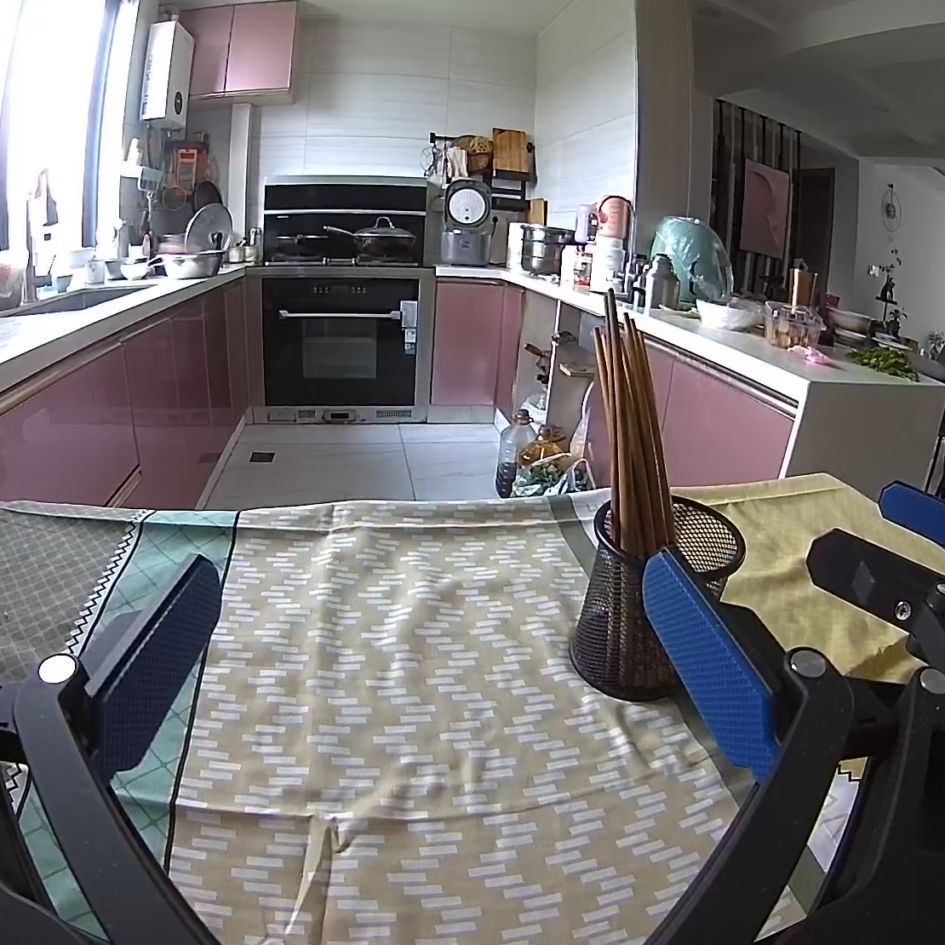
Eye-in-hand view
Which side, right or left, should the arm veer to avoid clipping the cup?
left
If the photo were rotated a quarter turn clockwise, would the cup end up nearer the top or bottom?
bottom
